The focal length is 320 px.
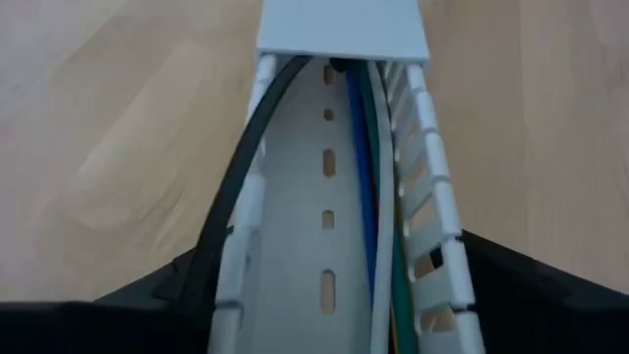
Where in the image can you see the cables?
(369, 187)

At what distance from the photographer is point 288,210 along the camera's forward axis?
0.12m

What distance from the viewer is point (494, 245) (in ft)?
0.28

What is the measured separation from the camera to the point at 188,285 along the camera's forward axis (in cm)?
6.5

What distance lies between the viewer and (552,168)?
0.13 meters

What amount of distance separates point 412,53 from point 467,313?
7.5 cm

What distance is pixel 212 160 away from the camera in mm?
127

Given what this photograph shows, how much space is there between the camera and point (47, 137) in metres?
0.13

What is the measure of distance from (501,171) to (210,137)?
0.12 m

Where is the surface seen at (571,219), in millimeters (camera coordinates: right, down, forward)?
(99, 16, 123)

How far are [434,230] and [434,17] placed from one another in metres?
0.15

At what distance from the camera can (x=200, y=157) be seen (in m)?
0.13

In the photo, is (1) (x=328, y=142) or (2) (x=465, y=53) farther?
(2) (x=465, y=53)

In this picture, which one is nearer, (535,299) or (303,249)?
(535,299)

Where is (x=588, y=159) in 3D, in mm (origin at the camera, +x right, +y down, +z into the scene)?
(118, -9, 137)

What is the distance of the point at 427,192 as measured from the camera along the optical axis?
0.09m

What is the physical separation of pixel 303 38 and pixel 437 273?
0.254ft
